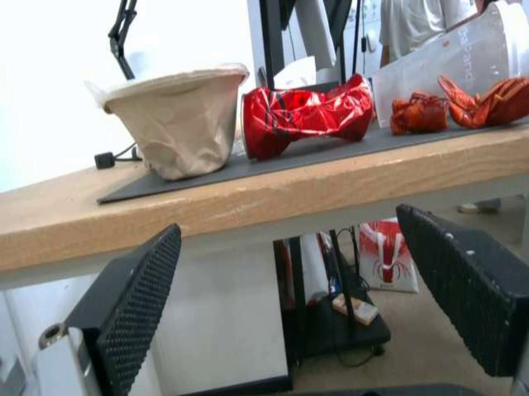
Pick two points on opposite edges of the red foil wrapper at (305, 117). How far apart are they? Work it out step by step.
True size ≈ 12.8 cm
Opposite edges: (243, 126), (372, 108)
Apparent size = √((372 - 243)² + (126 - 108)²) = 130 px
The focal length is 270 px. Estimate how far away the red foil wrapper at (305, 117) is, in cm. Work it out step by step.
Distance from the camera = focal length · true size / apparent size = 270 · 12.8 / 130 = 26.6 cm
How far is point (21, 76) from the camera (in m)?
0.794
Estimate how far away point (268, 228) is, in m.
0.209
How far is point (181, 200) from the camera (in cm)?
19.6
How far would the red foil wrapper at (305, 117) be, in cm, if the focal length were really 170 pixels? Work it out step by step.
Distance from the camera = focal length · true size / apparent size = 170 · 12.8 / 130 = 16.7 cm
